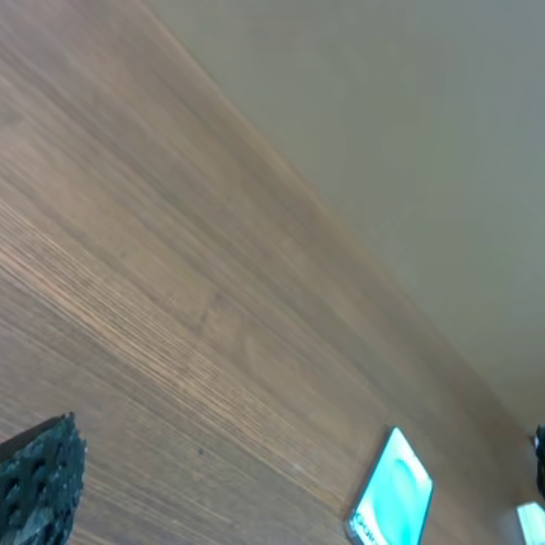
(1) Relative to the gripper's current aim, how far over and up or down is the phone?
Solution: Go 5.3 centimetres right and 26.5 centimetres down.
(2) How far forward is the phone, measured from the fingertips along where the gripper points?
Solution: 18.8 centimetres.
